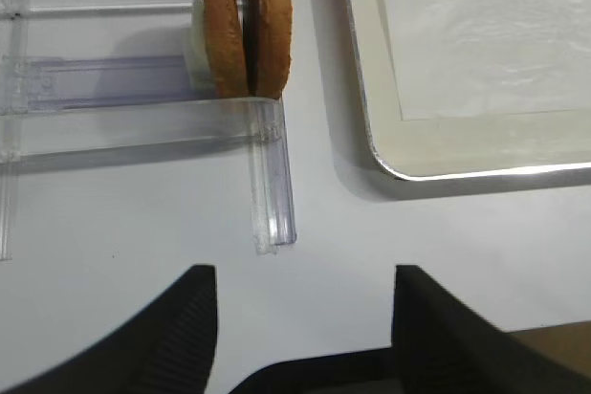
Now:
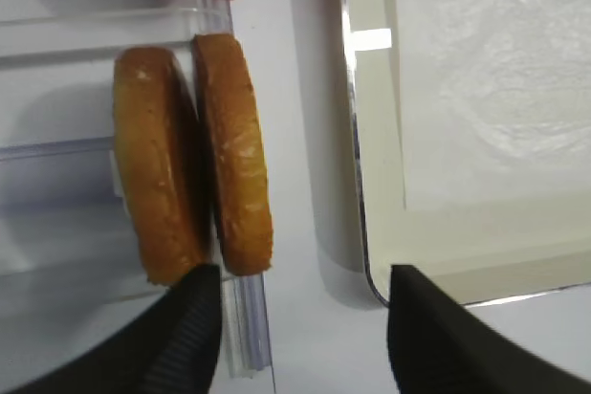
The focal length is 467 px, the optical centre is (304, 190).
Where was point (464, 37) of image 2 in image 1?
[433, 5]
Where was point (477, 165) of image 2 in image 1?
[457, 89]
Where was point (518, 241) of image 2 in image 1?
[503, 148]
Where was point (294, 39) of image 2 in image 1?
[311, 5]
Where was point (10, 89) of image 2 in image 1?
[117, 26]
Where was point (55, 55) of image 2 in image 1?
[150, 9]
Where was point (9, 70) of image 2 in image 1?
[118, 15]
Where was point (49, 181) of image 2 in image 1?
[132, 84]
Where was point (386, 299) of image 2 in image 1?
[390, 170]
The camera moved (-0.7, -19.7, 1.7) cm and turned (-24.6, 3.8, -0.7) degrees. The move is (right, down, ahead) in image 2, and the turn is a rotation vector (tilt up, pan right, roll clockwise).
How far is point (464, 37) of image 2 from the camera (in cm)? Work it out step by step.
Same point in image 1: (433, 5)
Lens distortion: small
Without the rotation = (433, 5) rotated by (24.6, -3.8, 0.7) degrees = (442, -287)
Parallax in y = -287 - 37 = -324 px
Pixels from centre = -287 - 190 = -477 px
Depth = (focal length · move down - pixels from centre · move ahead) / parallax = (467 · (-19.7) - (-477) · 1.7) / (-324) = (-9199.9 - (-810.9)) / (-324) = -8389 / (-324) = 25.9 cm
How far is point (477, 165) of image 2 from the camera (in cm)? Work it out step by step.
Same point in image 1: (457, 89)
Lens distortion: small
Without the rotation = (457, 89) rotated by (24.6, -3.8, 0.7) degrees = (455, -152)
Parallax in y = -152 - 165 = -317 px
Pixels from centre = -152 - 190 = -342 px
Depth = (focal length · move down - pixels from centre · move ahead) / parallax = (467 · (-19.7) - (-342) · 1.7) / (-317) = (-9199.9 - (-581.4)) / (-317) = -8618.5 / (-317) = 27.2 cm
